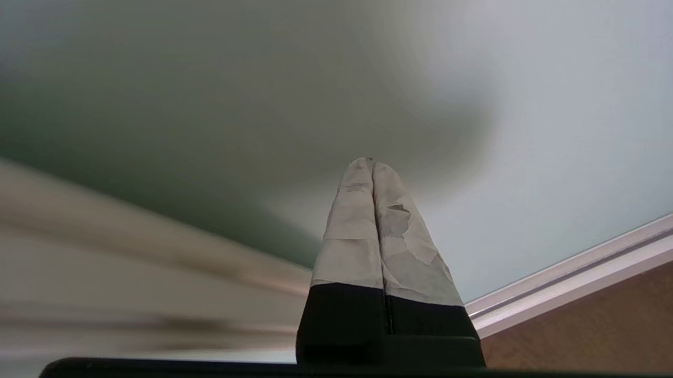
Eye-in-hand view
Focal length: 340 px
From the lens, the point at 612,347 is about 537 millimeters away.
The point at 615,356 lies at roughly 531 millimeters from the camera.
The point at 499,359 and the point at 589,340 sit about 144 millimeters from each other.
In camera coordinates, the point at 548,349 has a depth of 567 millimeters.
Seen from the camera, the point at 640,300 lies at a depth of 545 millimeters.
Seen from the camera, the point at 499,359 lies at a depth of 583 millimeters.
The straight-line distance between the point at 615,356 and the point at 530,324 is 121 millimeters.
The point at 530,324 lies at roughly 585 millimeters from the camera.
